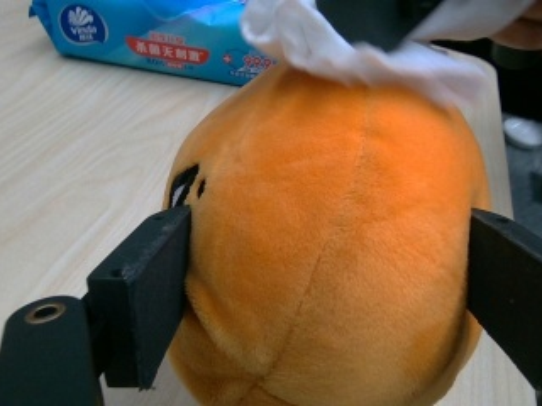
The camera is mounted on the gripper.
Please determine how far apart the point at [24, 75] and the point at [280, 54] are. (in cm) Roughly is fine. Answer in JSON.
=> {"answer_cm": 27}
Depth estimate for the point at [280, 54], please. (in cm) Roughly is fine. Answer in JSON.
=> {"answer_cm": 8}
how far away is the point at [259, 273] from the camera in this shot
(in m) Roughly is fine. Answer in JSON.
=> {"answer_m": 0.07}
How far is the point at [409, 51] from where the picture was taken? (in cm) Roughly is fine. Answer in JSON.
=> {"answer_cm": 9}
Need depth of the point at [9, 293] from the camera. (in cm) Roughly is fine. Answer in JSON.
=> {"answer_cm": 17}
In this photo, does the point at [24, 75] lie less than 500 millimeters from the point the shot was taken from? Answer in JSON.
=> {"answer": true}
